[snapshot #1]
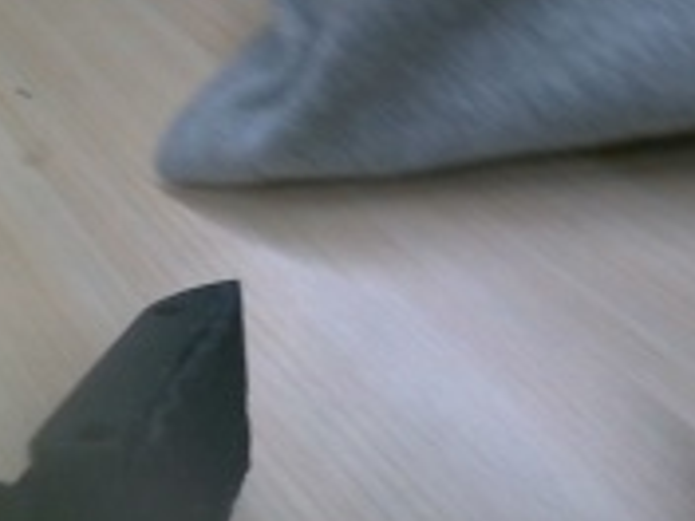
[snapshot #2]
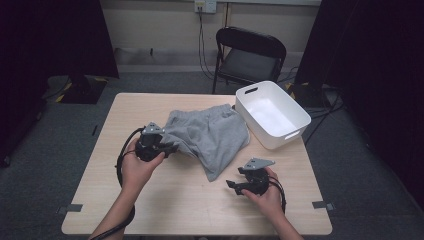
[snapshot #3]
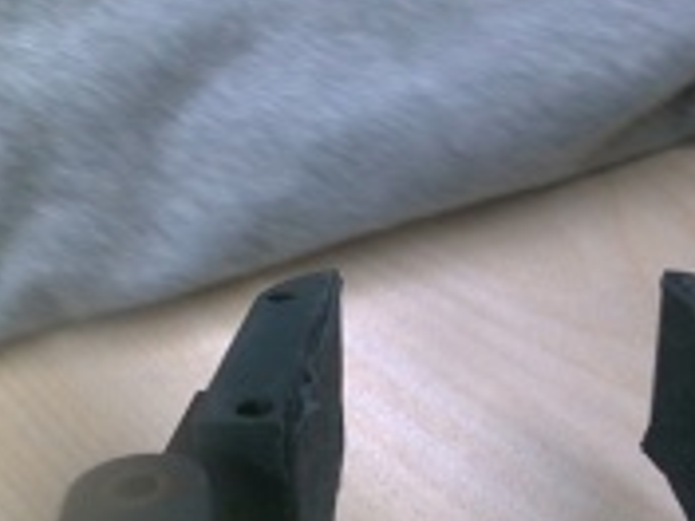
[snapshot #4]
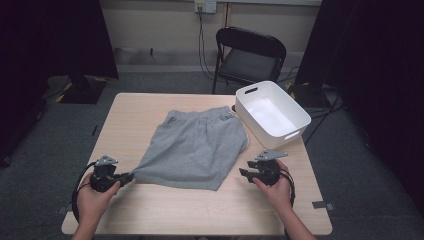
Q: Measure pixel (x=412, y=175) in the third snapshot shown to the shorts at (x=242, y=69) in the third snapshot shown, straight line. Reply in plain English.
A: As the crow flies, pixel (x=412, y=175) in the third snapshot shown to the shorts at (x=242, y=69) in the third snapshot shown is 0.037 meters.
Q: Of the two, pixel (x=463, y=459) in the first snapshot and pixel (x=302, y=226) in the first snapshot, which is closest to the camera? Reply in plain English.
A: Of pixel (x=463, y=459) in the first snapshot and pixel (x=302, y=226) in the first snapshot, the shallower in depth is pixel (x=463, y=459) in the first snapshot.
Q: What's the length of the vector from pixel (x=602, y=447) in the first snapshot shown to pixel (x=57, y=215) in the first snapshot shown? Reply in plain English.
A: The distance of pixel (x=602, y=447) in the first snapshot shown from pixel (x=57, y=215) in the first snapshot shown is about 0.102 meters.
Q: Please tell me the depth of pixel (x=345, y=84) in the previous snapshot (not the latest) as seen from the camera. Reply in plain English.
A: Pixel (x=345, y=84) in the previous snapshot (not the latest) appears at a camera distance of 0.152 meters.
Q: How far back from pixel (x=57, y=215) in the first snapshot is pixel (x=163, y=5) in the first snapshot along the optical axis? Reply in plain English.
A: Pixel (x=163, y=5) in the first snapshot is more remote from the camera than pixel (x=57, y=215) in the first snapshot by 0.028 meters.
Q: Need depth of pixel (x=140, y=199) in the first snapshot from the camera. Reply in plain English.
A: The picture puts pixel (x=140, y=199) in the first snapshot at a depth of 0.157 meters.
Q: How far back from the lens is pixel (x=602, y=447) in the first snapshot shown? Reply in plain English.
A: The camera sees pixel (x=602, y=447) in the first snapshot shown at a depth of 0.118 meters.
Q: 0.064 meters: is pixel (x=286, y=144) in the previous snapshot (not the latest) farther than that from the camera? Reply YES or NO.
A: YES
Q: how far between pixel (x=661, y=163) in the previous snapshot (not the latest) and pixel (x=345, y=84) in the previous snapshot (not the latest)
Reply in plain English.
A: The distance from pixel (x=661, y=163) in the previous snapshot (not the latest) to pixel (x=345, y=84) in the previous snapshot (not the latest) is 0.061 meters.
